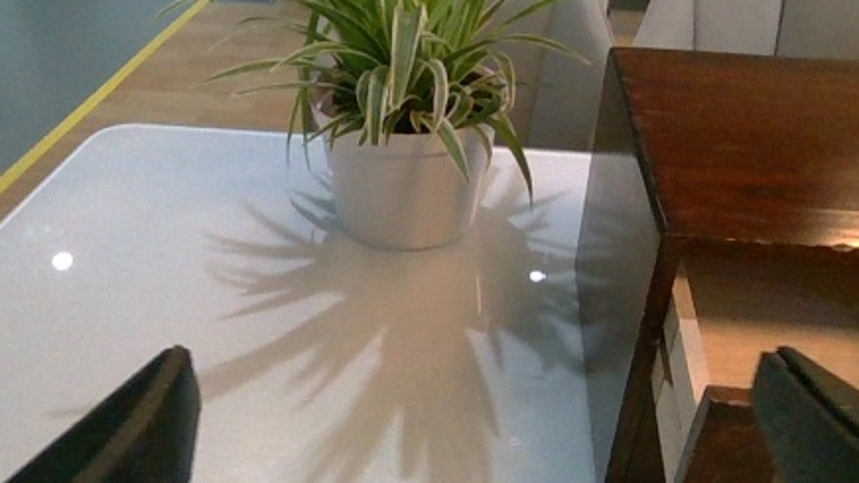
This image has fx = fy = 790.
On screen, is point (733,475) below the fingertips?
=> Yes
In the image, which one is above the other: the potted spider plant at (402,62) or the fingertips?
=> The potted spider plant at (402,62)
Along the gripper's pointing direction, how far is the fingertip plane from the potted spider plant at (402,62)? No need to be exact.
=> Roughly 42 cm
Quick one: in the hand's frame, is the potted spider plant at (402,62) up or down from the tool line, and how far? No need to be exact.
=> 11 cm down
